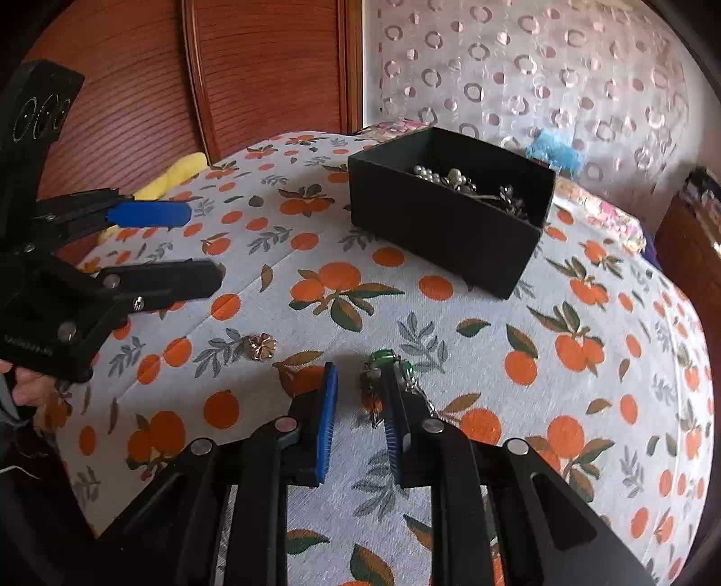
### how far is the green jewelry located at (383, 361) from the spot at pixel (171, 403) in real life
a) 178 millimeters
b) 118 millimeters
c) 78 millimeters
b) 118 millimeters

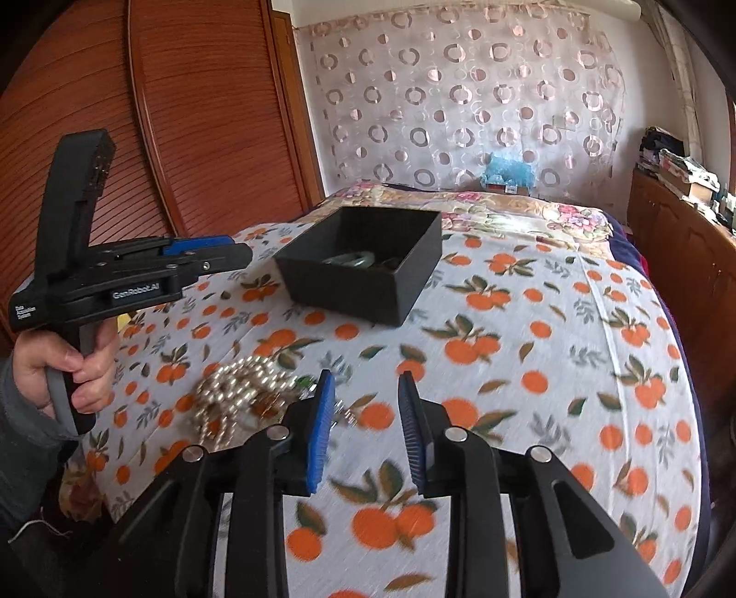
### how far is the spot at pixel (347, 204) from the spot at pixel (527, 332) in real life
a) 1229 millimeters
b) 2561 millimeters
a) 1229 millimeters

